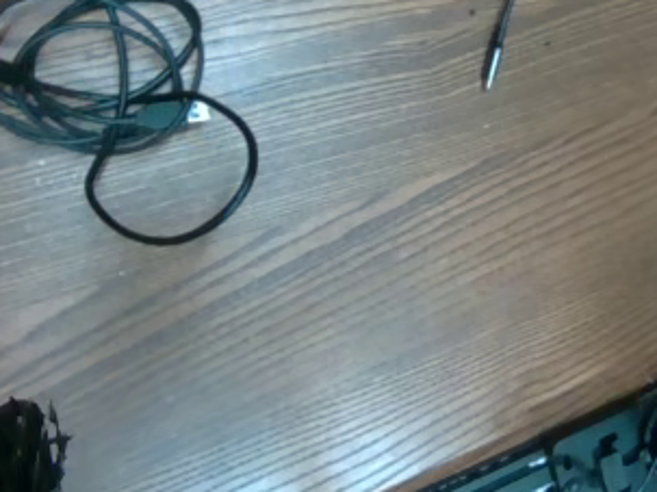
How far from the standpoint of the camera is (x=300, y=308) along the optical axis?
1.544 ft

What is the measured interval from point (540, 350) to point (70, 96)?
1.177ft

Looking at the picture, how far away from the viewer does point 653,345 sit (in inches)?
20.80

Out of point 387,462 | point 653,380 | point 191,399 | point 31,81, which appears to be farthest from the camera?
point 653,380

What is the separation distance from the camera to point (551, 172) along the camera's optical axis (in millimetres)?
499

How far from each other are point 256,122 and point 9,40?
0.491 feet

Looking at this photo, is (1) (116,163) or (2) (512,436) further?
(2) (512,436)

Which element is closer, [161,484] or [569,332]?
[161,484]

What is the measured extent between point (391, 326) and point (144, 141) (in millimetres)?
200

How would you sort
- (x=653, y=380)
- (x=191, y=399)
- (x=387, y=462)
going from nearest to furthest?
(x=191, y=399) < (x=387, y=462) < (x=653, y=380)

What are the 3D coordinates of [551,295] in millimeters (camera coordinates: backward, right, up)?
(-507, 164, -37)

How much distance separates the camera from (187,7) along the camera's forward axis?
43.8 centimetres

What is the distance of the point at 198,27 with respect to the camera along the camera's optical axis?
441 mm

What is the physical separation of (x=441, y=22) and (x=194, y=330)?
262mm

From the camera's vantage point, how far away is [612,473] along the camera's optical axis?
1.612 feet

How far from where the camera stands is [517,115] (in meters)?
0.490

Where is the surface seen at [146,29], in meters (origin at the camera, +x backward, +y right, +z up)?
(-0.437, -0.111, 0.134)

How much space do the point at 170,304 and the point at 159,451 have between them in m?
0.092

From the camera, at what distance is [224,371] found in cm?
46.5

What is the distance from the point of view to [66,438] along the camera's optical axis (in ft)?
1.471

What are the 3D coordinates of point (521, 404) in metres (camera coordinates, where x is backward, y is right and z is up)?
(-0.509, 0.141, -0.115)

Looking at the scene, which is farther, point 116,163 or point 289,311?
point 289,311

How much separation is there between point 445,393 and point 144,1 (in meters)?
0.326
